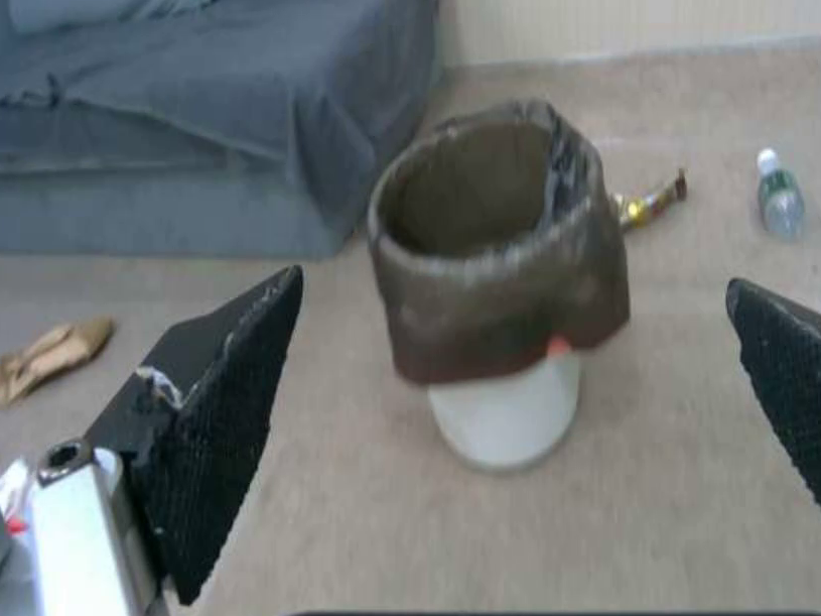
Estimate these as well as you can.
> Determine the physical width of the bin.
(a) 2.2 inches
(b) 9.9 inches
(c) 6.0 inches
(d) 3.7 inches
(b)
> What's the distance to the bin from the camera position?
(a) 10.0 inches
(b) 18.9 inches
(b)
